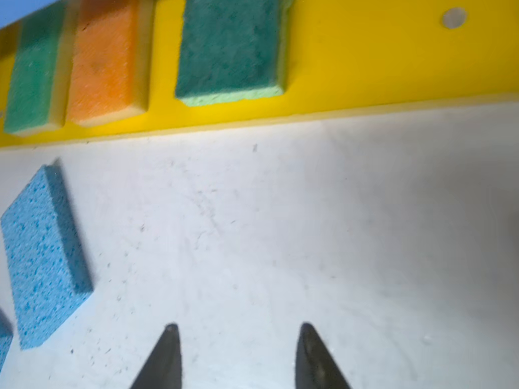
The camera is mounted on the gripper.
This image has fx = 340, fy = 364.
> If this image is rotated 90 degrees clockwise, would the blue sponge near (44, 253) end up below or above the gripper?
above
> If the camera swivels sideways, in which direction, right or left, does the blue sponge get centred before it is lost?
left
